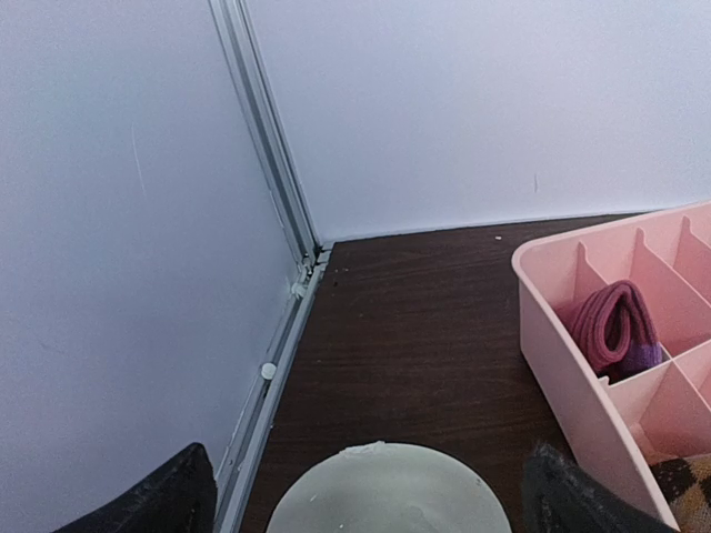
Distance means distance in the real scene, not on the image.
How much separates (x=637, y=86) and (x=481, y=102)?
205mm

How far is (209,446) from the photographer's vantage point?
0.921 ft

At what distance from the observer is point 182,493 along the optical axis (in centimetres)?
7.5

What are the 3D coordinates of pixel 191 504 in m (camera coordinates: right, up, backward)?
(-0.045, -0.059, -0.079)

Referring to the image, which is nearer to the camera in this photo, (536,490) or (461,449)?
(536,490)

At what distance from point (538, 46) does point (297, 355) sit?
417 millimetres

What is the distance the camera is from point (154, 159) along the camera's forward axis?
0.259 meters

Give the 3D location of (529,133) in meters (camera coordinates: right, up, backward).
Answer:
(0.195, 0.171, -0.395)

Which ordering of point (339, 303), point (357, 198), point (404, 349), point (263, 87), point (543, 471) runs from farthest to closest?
point (357, 198) → point (263, 87) → point (339, 303) → point (404, 349) → point (543, 471)

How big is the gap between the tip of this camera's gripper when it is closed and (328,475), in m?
0.087

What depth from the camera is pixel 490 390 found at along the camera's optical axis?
254mm

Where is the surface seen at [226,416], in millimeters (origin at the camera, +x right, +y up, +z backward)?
(-128, -129, -313)

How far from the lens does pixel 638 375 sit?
0.511 ft

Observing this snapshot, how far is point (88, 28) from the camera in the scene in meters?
0.175

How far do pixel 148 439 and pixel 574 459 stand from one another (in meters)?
0.290

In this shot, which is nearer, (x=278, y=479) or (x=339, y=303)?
(x=278, y=479)

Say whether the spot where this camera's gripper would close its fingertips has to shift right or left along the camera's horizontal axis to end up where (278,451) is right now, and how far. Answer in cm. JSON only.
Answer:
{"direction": "left", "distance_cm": 6.5}

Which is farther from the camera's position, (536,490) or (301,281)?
(301,281)

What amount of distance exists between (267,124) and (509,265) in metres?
0.322

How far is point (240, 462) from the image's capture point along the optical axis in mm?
275

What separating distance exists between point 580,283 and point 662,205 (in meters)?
0.313

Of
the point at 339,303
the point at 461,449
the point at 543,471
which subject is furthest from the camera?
the point at 339,303

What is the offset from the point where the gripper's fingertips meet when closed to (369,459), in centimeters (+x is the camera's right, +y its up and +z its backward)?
(0.1, -3.6, -7.6)

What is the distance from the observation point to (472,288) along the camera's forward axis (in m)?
0.351

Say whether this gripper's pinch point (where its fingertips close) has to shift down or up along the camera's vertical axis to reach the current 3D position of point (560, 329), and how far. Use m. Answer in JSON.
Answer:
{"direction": "up", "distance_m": 0.026}

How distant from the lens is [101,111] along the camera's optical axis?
20.1cm

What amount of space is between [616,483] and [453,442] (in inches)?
4.51
